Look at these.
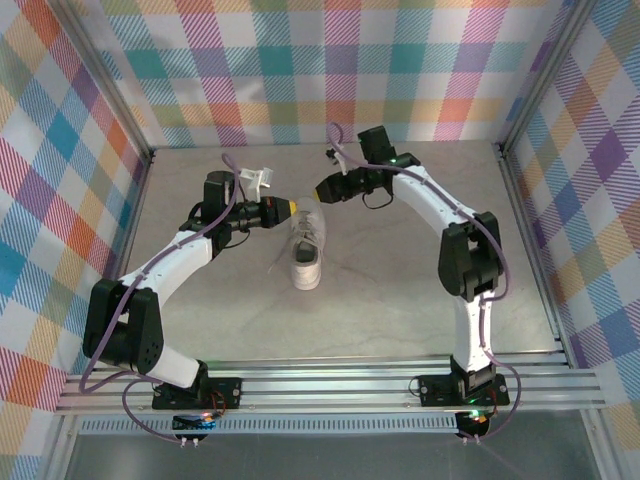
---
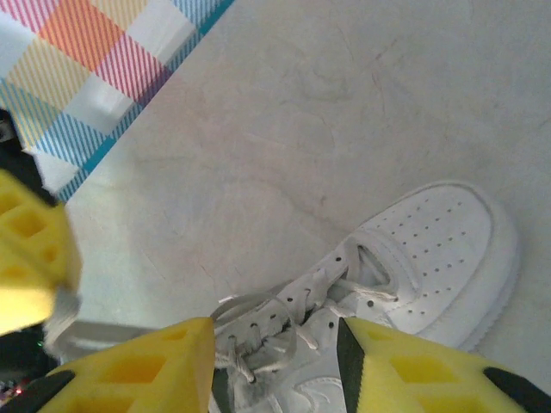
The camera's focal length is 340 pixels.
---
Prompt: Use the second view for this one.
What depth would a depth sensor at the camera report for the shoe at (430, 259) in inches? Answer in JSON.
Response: {"result_in": 7.5}

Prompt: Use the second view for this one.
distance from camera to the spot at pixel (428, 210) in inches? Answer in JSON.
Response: {"result_in": 8.0}

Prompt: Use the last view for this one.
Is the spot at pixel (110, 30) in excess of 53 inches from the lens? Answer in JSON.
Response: {"result": false}

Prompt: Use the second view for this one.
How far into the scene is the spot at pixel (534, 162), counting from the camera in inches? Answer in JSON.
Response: {"result_in": 9.1}

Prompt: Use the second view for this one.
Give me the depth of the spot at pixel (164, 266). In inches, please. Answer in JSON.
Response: {"result_in": 15.9}

